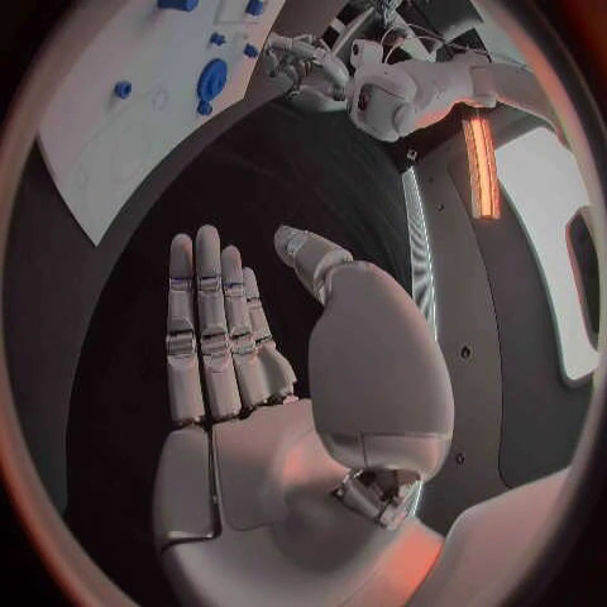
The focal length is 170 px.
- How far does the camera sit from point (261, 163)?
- around 383 mm
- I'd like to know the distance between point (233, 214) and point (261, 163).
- around 161 mm
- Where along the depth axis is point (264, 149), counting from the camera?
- around 396 mm
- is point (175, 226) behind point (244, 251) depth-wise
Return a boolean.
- false
